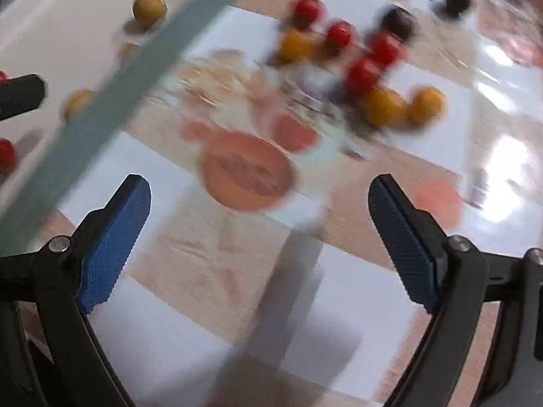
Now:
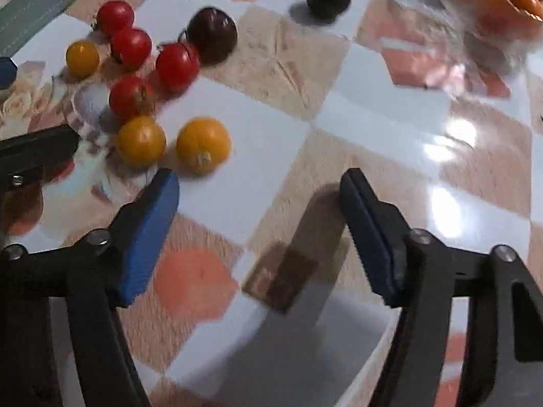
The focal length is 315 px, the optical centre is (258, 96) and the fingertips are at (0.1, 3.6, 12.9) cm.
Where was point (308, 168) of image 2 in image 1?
[481, 119]
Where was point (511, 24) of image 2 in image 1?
out of view
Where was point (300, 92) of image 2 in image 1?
[460, 69]
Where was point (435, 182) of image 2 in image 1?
out of view
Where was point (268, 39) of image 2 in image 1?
[426, 31]
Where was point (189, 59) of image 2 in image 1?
[398, 45]
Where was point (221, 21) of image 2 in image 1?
[409, 18]
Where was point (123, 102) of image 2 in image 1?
[362, 78]
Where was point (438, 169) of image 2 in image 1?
out of view
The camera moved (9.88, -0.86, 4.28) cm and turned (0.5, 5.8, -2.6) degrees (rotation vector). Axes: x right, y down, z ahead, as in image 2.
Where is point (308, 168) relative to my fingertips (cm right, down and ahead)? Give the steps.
Same point in image 1: (481, 119)
Lens distortion: too large to triangulate
Depth by eye: about 12.8 cm
Right of the camera = (x - centre x) * depth / focal length = (308 - 258) * 12.8 / 315 = 2.0 cm
Down from the camera = (y - centre y) * depth / focal length = (168 - 96) * 12.8 / 315 = 2.9 cm
Offset = (right, down, depth) - fingertips = (2.0, 2.9, 12.8) - (0.1, 3.6, 12.9) = (1.9, -0.7, -0.1) cm
Would closing now pinch that exact spot? yes
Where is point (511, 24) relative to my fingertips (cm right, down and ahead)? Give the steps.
Same point in image 1: out of view, so can't triangulate
Depth by eye: about 14.6 cm
Right of the camera: about 15.8 cm
Down from the camera: about -4.5 cm
Offset = (right, down, depth) - fingertips = (15.8, -4.5, 14.6) - (0.1, 3.6, 12.9) = (15.7, -8.1, 1.7) cm
Would closing now pinch that exact spot? no
